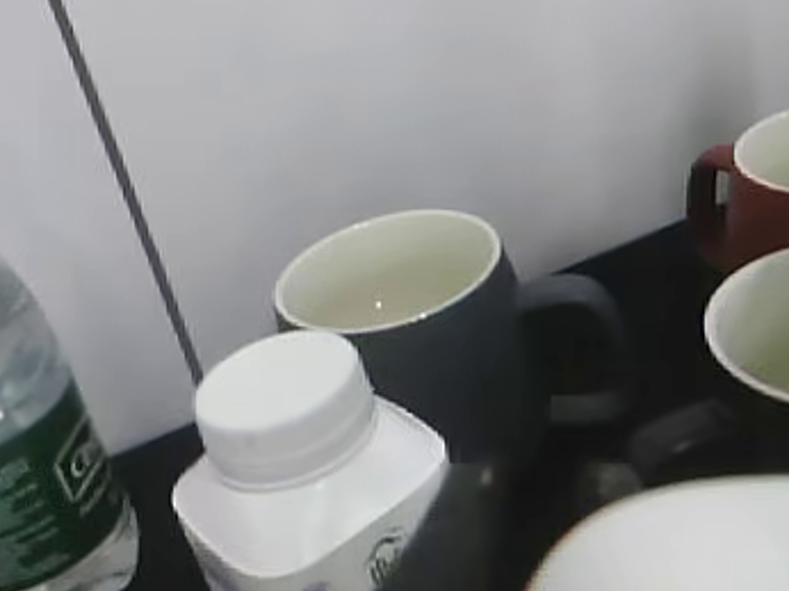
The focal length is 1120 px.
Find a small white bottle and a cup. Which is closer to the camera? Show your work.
Small white bottle: at (302, 503), depth ≈ 23.6 cm
Cup: at (418, 290), depth ≈ 39.1 cm
Depths: 23.6 < 39.1
Closer: small white bottle
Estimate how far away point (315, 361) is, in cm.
25.3
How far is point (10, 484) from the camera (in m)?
0.329
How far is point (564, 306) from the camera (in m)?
0.393
